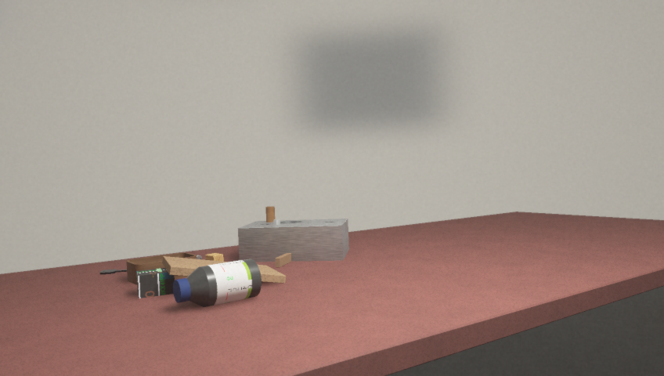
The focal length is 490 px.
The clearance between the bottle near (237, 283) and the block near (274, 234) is 247 mm.
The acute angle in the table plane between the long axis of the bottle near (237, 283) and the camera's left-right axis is 37 degrees.
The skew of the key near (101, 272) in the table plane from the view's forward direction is 81 degrees.
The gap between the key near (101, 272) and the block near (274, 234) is 203 mm.
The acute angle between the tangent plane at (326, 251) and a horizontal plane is 90 degrees.
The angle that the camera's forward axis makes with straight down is 88 degrees.
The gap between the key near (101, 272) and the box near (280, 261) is 278 mm.
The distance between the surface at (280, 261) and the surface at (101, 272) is 334 mm.
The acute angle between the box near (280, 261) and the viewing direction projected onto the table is 17 degrees.
